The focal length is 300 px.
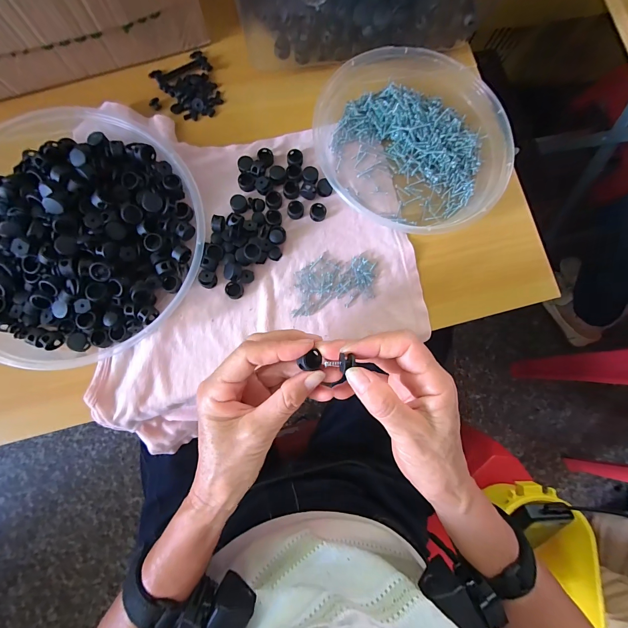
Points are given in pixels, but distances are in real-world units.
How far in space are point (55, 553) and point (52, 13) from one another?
992mm

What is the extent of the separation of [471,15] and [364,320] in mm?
345

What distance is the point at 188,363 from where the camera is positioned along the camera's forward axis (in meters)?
0.295

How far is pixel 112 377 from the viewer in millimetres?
284

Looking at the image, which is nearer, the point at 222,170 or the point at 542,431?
the point at 222,170

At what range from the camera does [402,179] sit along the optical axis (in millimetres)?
335

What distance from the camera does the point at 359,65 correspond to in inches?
12.52

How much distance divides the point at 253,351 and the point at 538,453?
3.205 ft

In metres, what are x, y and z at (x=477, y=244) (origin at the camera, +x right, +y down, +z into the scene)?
(0.181, -0.077, 0.336)

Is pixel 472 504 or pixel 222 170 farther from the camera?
pixel 222 170

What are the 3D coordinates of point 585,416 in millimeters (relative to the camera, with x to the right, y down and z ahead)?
(769, 290, 861)

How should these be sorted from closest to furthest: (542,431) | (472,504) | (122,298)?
(472,504)
(122,298)
(542,431)

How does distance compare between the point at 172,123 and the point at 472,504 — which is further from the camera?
the point at 172,123

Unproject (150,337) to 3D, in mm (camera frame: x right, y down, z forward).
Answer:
(-158, 23, 294)

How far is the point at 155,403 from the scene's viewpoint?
0.287m

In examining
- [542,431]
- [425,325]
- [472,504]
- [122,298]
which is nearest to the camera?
[472,504]

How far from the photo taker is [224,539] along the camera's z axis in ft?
1.004

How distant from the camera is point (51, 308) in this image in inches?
10.85

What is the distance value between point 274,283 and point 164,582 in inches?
9.98

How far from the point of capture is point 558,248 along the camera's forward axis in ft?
3.005

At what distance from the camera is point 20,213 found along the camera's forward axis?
27.6 centimetres

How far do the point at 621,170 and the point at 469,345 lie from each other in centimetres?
59.4

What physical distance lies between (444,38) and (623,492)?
1148mm
